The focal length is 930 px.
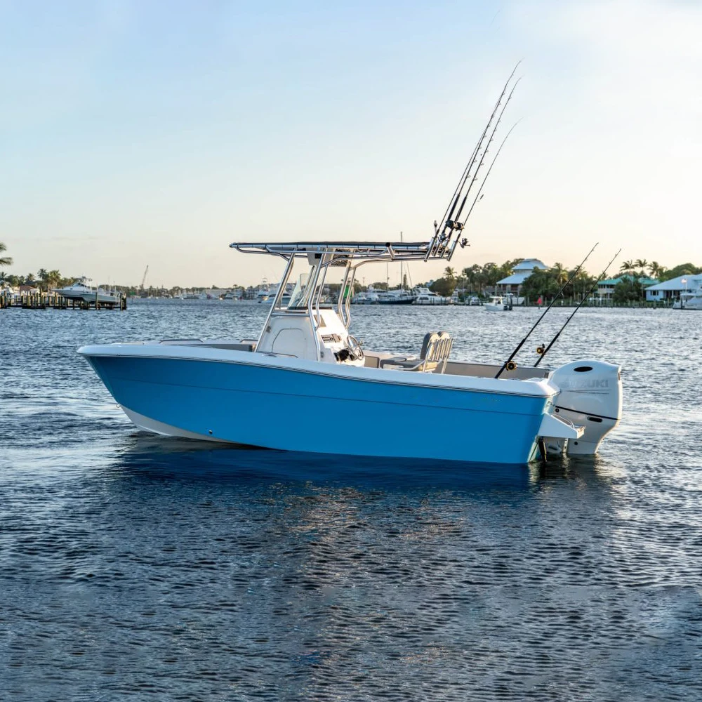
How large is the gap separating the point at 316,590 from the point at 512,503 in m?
3.70

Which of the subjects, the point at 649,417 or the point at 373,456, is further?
the point at 649,417

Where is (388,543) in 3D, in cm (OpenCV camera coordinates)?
(34, 176, 844)

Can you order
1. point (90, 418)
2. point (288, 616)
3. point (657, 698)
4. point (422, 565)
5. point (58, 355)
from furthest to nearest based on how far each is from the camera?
point (58, 355) → point (90, 418) → point (422, 565) → point (288, 616) → point (657, 698)

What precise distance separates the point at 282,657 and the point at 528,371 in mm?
8562

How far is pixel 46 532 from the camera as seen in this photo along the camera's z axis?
28.3ft

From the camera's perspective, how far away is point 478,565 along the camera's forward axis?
7809 mm

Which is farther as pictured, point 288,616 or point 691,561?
point 691,561

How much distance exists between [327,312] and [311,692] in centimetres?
785

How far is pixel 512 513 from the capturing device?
382 inches

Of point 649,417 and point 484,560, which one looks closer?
point 484,560

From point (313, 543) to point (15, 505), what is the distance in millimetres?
3412

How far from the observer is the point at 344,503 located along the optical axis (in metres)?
9.99

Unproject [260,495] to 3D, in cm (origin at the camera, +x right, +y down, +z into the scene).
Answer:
(-100, 160, 1029)

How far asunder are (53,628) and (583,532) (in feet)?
16.8

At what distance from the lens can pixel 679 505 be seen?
10.3 metres

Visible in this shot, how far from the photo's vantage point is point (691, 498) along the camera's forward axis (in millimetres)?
10711

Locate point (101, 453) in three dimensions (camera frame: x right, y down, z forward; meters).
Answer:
(-3.53, 1.44, 13.09)

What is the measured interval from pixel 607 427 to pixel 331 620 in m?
7.19

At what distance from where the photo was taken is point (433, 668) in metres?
5.61

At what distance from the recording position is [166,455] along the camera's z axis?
12.6 metres

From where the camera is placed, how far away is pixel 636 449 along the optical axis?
1440 cm

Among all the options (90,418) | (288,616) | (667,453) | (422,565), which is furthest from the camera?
(90,418)
